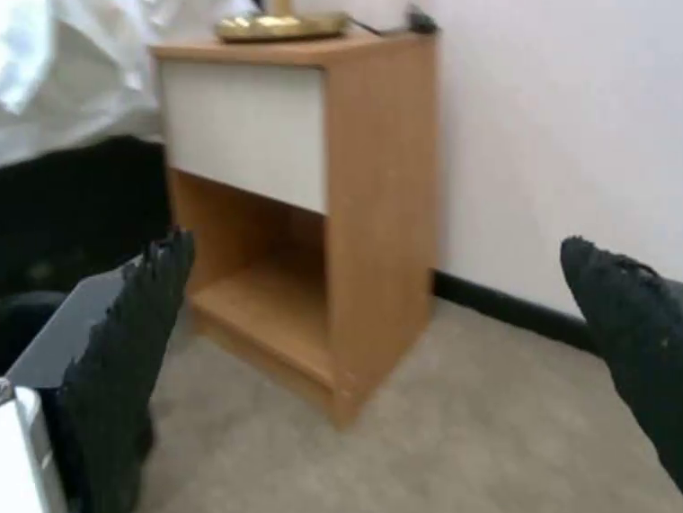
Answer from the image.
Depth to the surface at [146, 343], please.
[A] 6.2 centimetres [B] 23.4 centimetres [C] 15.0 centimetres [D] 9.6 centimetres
D
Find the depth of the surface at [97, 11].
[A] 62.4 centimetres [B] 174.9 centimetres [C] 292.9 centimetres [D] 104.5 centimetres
A
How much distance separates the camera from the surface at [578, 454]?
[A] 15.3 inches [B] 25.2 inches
B
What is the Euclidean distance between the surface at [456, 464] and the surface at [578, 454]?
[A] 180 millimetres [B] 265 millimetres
A
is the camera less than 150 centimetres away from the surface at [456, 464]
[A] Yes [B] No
A
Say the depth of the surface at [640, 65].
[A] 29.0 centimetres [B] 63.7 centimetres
B
